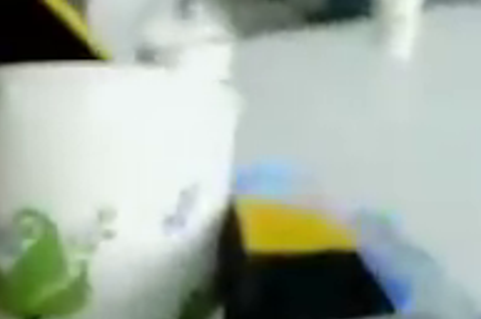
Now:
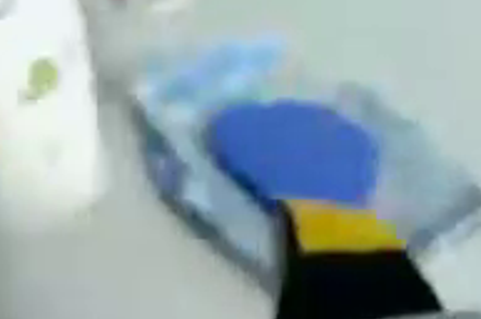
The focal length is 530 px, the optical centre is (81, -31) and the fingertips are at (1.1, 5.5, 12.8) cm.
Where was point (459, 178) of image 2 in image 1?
[476, 307]
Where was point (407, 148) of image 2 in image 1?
[425, 278]
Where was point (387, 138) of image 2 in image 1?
[405, 267]
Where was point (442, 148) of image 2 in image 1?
[459, 280]
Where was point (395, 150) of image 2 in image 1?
[413, 279]
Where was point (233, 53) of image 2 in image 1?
[256, 170]
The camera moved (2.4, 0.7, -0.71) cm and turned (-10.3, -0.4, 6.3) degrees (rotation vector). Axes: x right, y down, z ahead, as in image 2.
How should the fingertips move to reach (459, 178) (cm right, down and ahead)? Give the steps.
Match in image 1: (476, 307)
Lens distortion: too large to triangulate
Depth ≈ 19.0 cm
Right of the camera ≈ 18.0 cm
Down from the camera ≈ 9.9 cm
From the fingertips = (right, down, depth) − fingertips = (18.0, 9.9, 19.0) − (1.1, 5.5, 12.8) = (16.9, 4.4, 6.2) cm
Between the fingers? no
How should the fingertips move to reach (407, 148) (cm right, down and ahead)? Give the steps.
Match in image 1: (425, 278)
Lens distortion: too large to triangulate
Depth ≈ 22.1 cm
Right of the camera ≈ 16.5 cm
Down from the camera ≈ 9.1 cm
From the fingertips = (right, down, depth) − fingertips = (16.5, 9.1, 22.1) − (1.1, 5.5, 12.8) = (15.4, 3.6, 9.3) cm
Between the fingers? no
